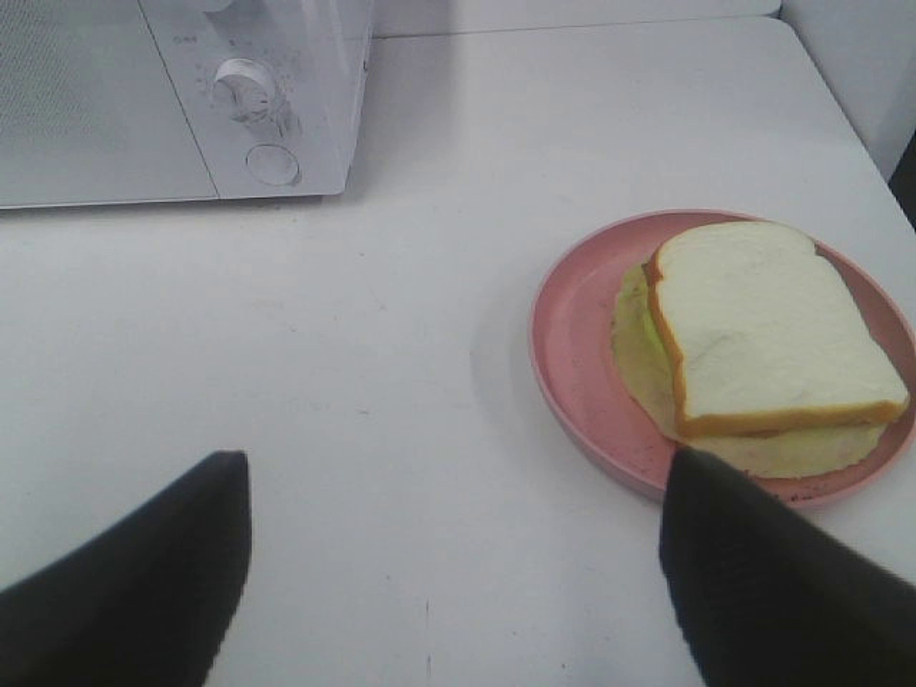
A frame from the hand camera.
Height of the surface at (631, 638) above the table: 0.0 centimeters
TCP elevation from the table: 24.4 centimeters
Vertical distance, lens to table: 35.6 centimeters
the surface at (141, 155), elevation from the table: 5.8 centimeters
